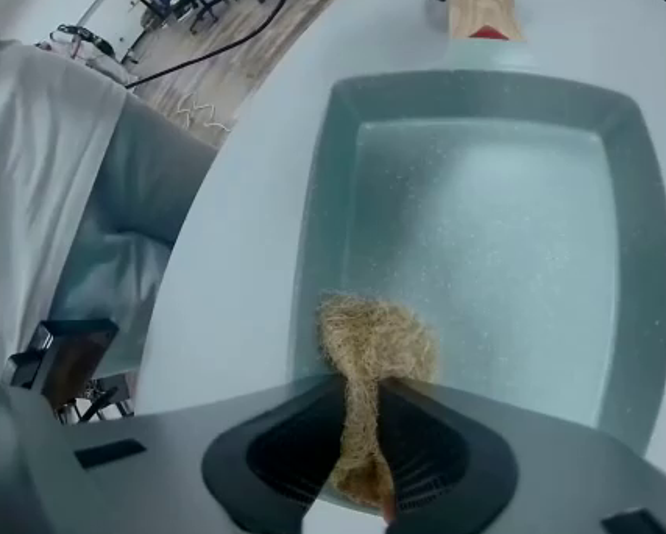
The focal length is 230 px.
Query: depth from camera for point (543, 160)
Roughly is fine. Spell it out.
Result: Nine centimetres
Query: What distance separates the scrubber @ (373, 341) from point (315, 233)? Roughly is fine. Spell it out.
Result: Six centimetres
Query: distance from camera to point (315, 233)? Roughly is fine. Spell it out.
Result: Ten centimetres
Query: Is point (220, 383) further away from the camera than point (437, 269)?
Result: Yes
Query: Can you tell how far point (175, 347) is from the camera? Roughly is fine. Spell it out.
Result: Seventeen centimetres
